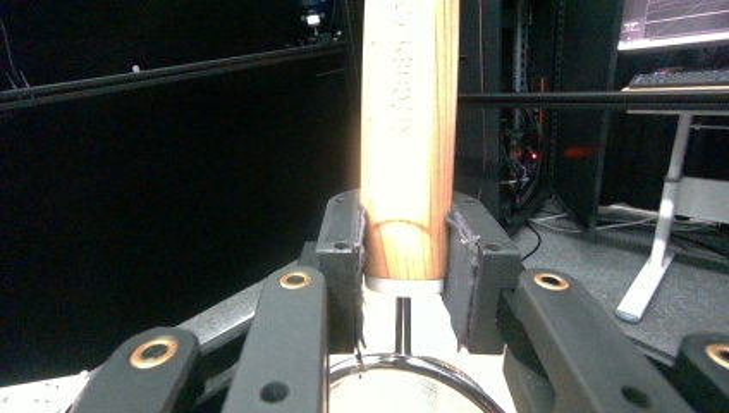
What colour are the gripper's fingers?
The gripper's fingers are dark grey or black.
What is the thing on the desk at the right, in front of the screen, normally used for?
It looks like a keyboard, which is used for typing into a computer.
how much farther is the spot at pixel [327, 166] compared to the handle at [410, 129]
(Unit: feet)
4.8 feet more distance.
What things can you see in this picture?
I can see a gripper holding a wooden handle with a metal rod and a round metal rim below it, plus a desk with a keyboard and screen, some cables and dark panels.
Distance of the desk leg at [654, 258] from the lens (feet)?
It's 4.6 feet away.
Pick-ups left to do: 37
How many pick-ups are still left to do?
There are 37 pick-ups left to do.
